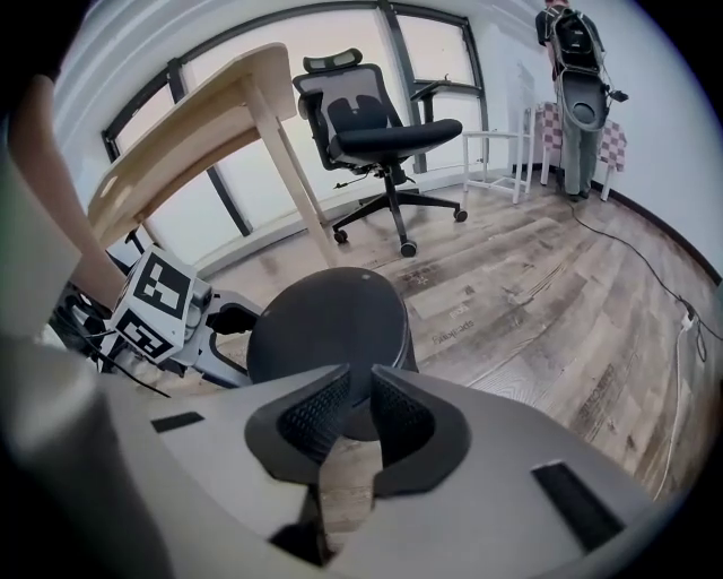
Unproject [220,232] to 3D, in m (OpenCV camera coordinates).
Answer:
(-1.271, -0.474, 1.237)

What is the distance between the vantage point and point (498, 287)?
45.1 cm

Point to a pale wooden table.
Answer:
[192,147]

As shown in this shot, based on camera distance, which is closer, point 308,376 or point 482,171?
point 308,376

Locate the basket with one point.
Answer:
(328, 322)

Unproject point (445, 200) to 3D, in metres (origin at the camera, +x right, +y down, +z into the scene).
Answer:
(0.401, -0.410, 0.734)

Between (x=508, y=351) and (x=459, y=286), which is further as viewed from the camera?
(x=459, y=286)

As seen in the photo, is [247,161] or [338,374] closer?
[338,374]

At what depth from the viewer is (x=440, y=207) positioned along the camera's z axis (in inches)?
36.92

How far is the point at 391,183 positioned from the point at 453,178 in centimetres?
85.9

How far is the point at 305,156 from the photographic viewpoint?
3.696 feet

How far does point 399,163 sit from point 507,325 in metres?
0.723

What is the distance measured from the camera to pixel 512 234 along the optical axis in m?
0.611

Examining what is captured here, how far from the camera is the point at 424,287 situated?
53.1 cm

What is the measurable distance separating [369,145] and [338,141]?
97 mm

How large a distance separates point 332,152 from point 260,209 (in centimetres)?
103.8

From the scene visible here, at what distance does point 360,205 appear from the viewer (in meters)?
1.125

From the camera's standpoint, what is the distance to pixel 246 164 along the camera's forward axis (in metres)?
1.005

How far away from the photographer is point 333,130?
713 millimetres
